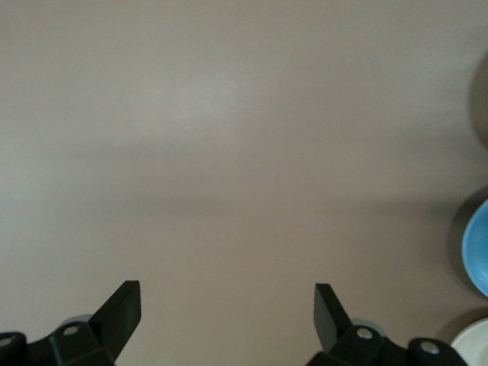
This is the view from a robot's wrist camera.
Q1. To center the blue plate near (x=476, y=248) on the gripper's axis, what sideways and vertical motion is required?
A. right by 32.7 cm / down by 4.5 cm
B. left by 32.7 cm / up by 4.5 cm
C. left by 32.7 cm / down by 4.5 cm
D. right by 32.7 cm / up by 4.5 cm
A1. A

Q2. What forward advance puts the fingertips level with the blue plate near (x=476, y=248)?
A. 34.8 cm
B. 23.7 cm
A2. B

